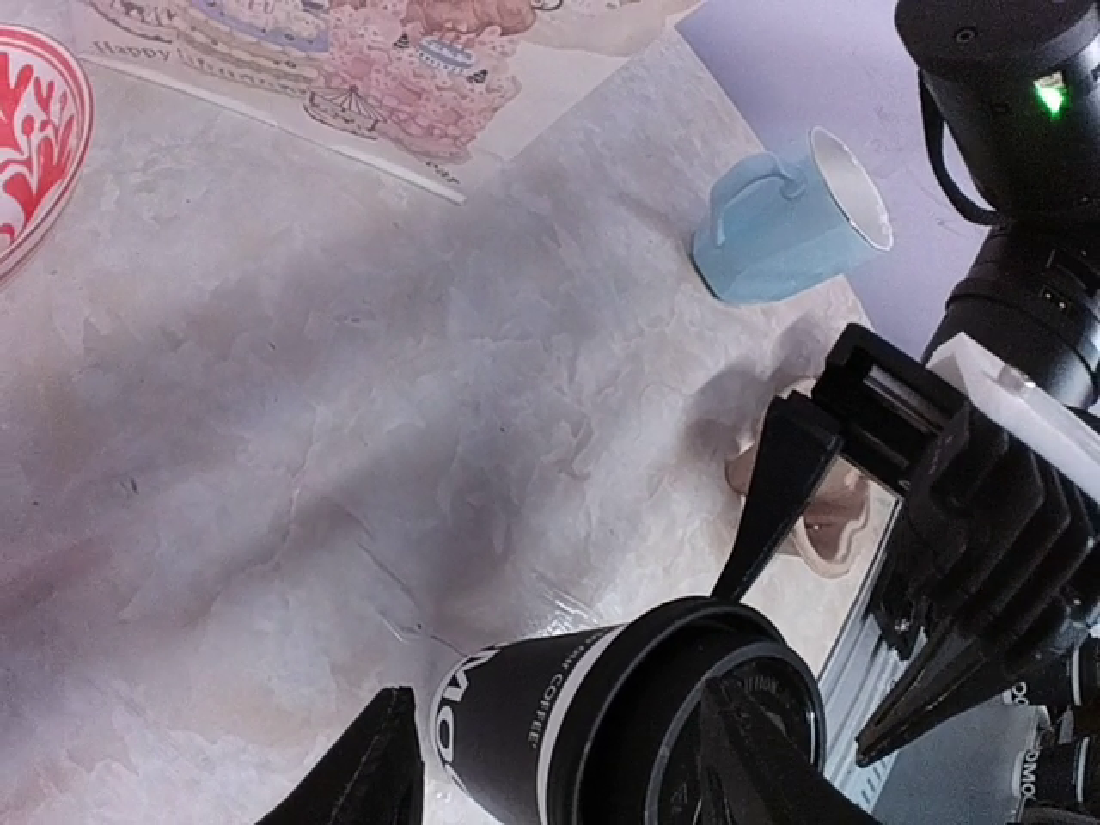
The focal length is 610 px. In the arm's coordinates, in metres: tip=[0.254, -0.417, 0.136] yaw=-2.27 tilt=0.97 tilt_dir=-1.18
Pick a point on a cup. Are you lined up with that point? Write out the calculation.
Cup: at (793, 224)
Spot straight below the gripper: (355, 671)
Offset right in the image ≈ 0.187 m
Offset up in the image ≈ 0.215 m
Image right, in the arm's axes = (cos(yaw), sin(yaw)) = (cos(-2.27), sin(-2.27)) = (-0.644, -0.765)
Image up, in the arm's axes = (-sin(yaw), cos(yaw)) = (0.765, -0.644)
Move = offset right × image right + offset up × image up = 0.187 × (-0.644, -0.765) + 0.215 × (0.765, -0.644) = (0.044, -0.282) m
New position = tip + move = (0.254, -0.417) + (0.044, -0.282) = (0.298, -0.699) m
Length of the move = √(0.044² + (-0.282)²) = 0.285 m
Lined up (within 0.02 m)? 0.285 ≥ 0.02, so no
